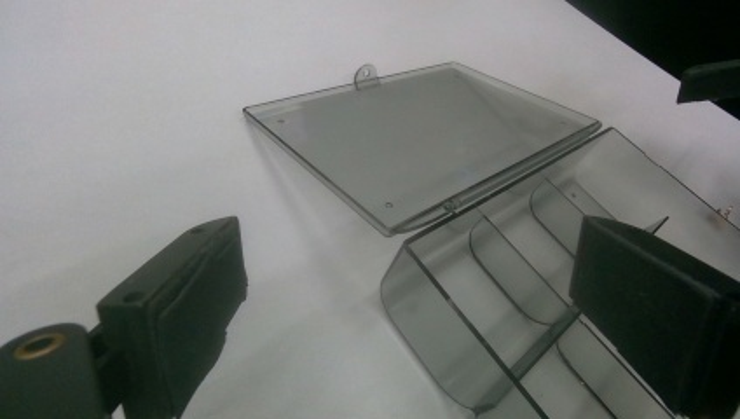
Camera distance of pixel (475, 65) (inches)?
I'd say 12.9 in.
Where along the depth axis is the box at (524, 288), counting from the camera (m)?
Looks like 0.196 m.
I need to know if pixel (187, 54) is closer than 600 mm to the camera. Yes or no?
yes
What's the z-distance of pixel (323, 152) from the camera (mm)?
About 215 mm.
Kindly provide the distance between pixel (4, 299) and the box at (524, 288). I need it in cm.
Close to 21.9 cm.
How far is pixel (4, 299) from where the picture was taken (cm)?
I'd say 13.3 cm.
